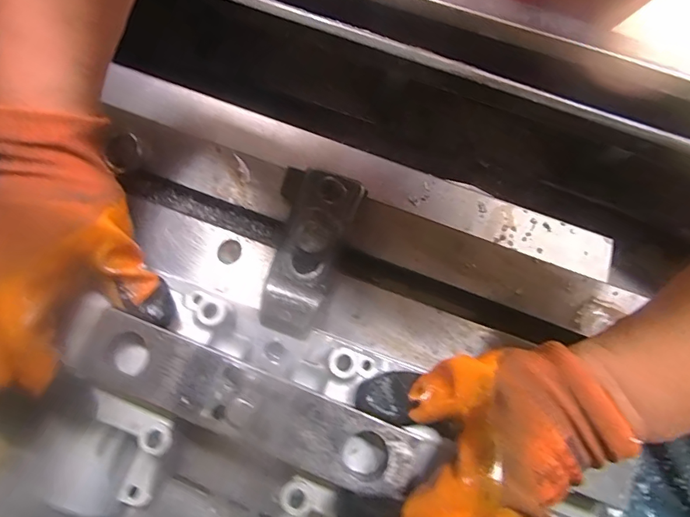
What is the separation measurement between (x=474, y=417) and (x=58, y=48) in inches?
11.80

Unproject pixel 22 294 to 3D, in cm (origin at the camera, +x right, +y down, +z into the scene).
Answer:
(-17.3, 1.9, 23.5)

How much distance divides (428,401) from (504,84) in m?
0.387

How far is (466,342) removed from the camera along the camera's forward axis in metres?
0.365

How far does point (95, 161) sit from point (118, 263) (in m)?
0.062

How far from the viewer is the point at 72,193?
244 mm

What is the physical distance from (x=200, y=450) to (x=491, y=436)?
0.181m

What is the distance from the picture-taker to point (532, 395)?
245mm

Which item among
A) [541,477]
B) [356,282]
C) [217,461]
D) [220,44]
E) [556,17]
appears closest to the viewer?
[541,477]

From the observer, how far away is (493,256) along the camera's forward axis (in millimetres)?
374

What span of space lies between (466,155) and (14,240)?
592mm

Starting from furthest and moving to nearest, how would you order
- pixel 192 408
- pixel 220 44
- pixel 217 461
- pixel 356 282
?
pixel 220 44 > pixel 356 282 > pixel 217 461 > pixel 192 408

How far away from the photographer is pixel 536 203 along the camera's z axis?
2.354ft

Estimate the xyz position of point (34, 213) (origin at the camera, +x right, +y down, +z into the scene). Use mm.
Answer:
(-170, -25, 237)

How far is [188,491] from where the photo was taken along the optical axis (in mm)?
301

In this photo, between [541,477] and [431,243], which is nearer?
[541,477]

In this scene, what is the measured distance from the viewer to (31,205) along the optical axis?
0.236 m

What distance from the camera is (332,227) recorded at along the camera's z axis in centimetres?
33.5

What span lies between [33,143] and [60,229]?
0.161ft

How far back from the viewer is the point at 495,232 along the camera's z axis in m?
0.464

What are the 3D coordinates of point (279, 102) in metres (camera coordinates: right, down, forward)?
(-0.105, -0.252, 0.708)

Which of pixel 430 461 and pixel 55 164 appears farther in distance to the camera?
pixel 430 461

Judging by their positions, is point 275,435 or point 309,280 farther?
point 309,280
